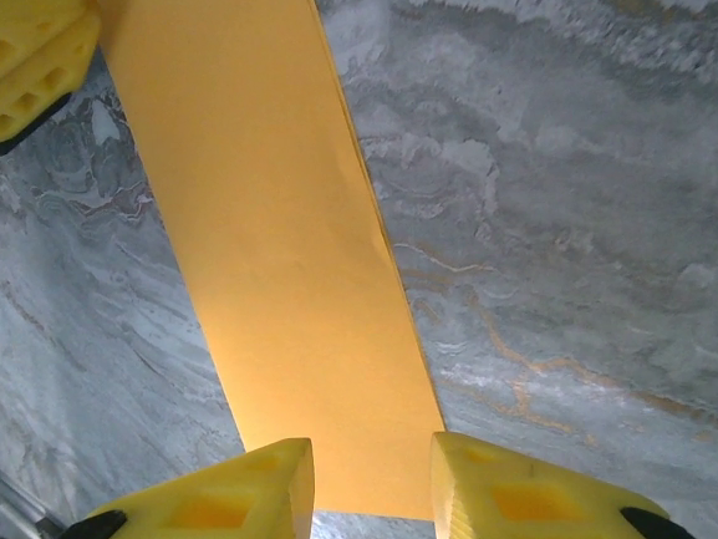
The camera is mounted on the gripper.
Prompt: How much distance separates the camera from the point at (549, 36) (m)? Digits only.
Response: 0.092

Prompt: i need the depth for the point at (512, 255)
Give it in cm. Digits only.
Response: 10.9

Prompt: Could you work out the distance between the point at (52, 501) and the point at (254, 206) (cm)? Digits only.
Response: 44.1

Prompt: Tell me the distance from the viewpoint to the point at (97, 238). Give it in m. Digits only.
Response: 0.236

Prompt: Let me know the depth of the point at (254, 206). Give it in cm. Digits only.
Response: 15.9

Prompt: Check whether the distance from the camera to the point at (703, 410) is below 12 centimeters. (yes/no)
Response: yes

